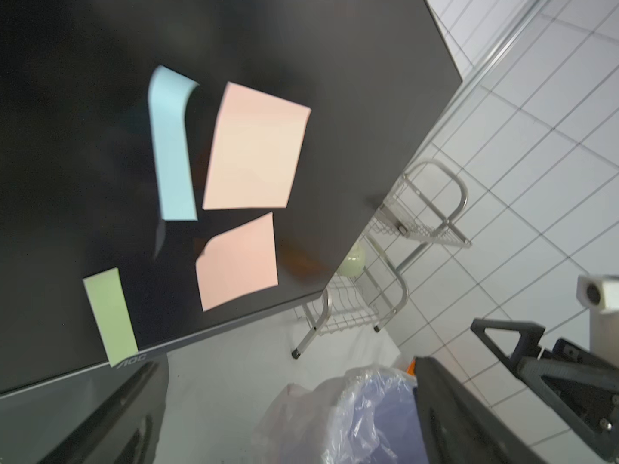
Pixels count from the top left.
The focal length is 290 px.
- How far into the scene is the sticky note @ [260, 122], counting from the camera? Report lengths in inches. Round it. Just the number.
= 8
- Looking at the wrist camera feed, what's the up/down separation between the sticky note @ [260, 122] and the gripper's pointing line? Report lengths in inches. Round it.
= 2 up
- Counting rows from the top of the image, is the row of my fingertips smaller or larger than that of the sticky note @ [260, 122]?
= larger
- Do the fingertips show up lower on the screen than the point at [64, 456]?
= no
